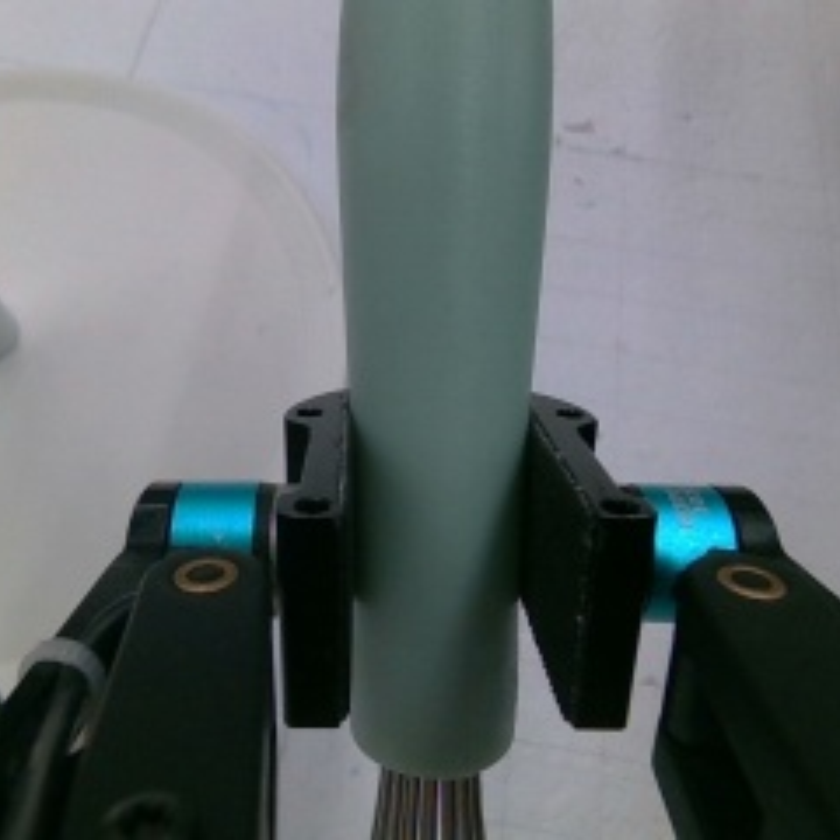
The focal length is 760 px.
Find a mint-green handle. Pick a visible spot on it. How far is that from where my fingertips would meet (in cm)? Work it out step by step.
Where the fingertips would meet: pixel (425, 470), depth: about 11.4 cm
Mint-green handle: pixel (446, 61), depth: about 7.3 cm
Forward = object depth - fingertip depth = 7.3 - 11.4 = -4.1 cm
Right of the fingertips: about -0.1 cm
Down from the fingertips: about -4.2 cm
Distance = sqrt(forward^2 + right^2 + down^2) = sqrt((-4.1)^2 + (-0.1)^2 + (-4.2)^2) = 5.9 cm
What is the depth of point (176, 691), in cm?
5.5
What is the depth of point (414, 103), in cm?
7.5
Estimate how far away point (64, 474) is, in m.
0.203
